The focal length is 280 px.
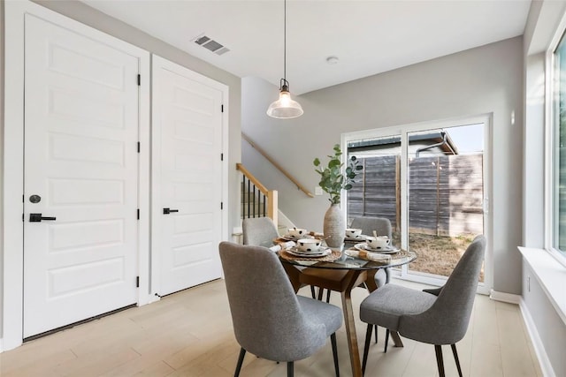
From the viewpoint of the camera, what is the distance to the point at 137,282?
2695mm

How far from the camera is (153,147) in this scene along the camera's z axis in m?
2.80

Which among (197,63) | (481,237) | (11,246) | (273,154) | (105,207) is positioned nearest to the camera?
(481,237)

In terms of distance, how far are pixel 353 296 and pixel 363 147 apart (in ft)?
6.63

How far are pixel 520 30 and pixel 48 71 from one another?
13.7 ft

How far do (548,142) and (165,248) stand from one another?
3.70m

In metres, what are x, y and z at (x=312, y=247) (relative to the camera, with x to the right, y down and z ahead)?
(0.18, 0.37, 1.71)

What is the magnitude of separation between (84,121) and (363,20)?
260 cm

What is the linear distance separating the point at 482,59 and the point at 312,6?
1.97 m

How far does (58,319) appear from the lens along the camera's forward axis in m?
2.20

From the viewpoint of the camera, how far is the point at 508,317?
2463mm

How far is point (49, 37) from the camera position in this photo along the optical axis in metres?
2.14

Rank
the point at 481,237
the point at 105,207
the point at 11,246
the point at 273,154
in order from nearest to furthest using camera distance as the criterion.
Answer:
the point at 481,237 < the point at 11,246 < the point at 105,207 < the point at 273,154

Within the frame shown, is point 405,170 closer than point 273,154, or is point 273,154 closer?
point 405,170

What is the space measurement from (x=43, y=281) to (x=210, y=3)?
8.49 ft

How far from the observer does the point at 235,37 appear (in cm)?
281

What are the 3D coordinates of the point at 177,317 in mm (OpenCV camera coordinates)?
(-944, 1153, 2459)

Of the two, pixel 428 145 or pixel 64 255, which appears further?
pixel 428 145

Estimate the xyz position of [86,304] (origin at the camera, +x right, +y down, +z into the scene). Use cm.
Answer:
(-168, 99, 235)

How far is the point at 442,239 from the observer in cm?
327

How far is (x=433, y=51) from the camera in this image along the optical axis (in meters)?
3.05

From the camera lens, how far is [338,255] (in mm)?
1703

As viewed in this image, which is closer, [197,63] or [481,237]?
[481,237]
